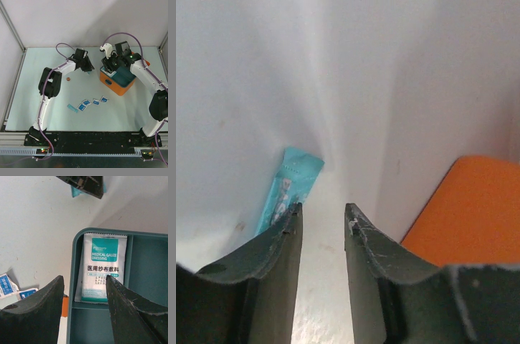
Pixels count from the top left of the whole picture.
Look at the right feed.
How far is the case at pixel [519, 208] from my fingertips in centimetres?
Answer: Around 12.6 cm to the case at pixel [519, 208].
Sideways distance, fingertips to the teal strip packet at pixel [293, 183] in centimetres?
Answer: It comes to 1.2 cm to the left.
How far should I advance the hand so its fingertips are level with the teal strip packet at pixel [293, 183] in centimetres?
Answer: Looks like 0.7 cm.
